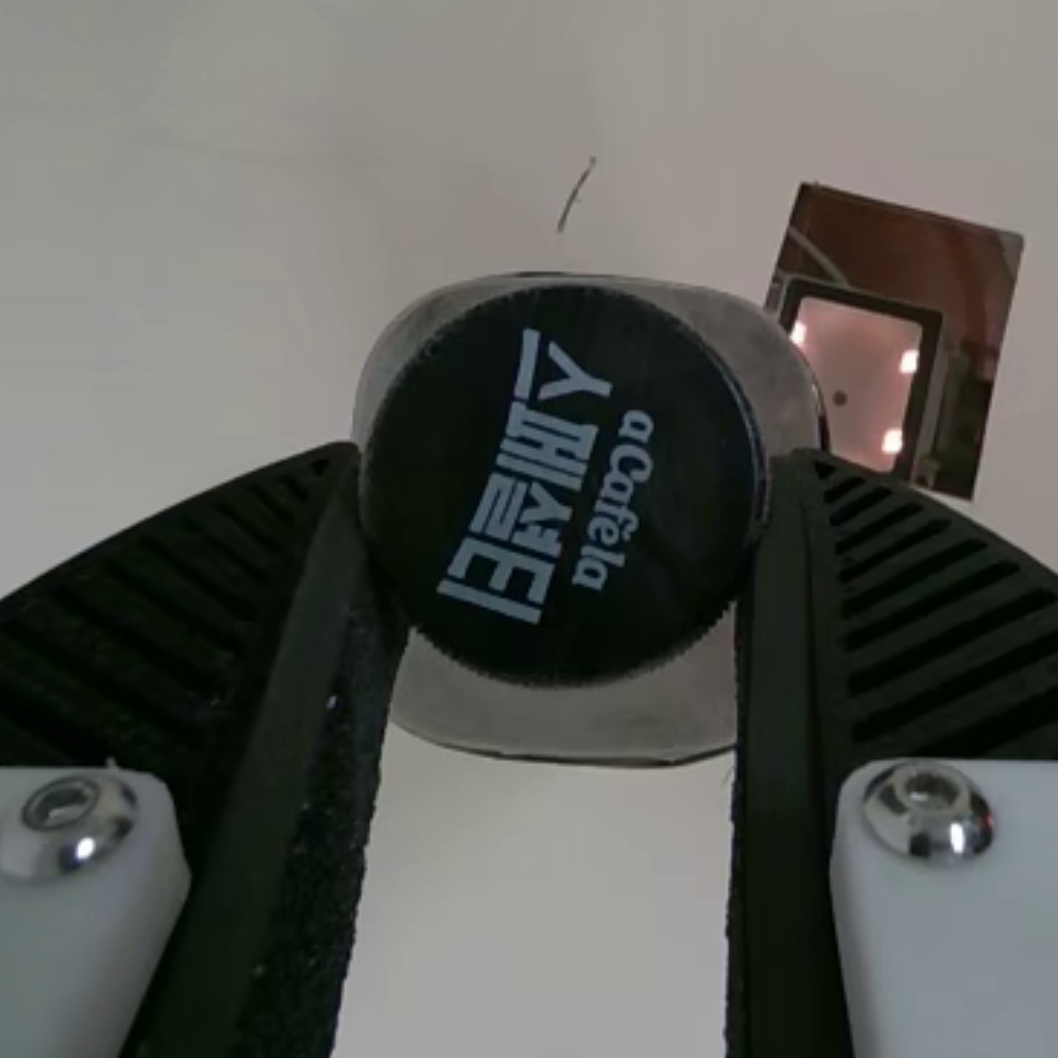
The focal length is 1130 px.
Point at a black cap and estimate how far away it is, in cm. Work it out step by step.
Position in the image: (565, 469)
Opposite edges: (375, 547), (753, 421)
Size in the image = √((753 - 375)² + (547 - 421)²) = 398 px
Physical size ≈ 3.8 cm
Distance = focal length · physical size / size in the image = 1130 · 3.8 / 398 = 10.8 cm
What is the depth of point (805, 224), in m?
0.294
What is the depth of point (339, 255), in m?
0.295
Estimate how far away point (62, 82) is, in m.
0.308
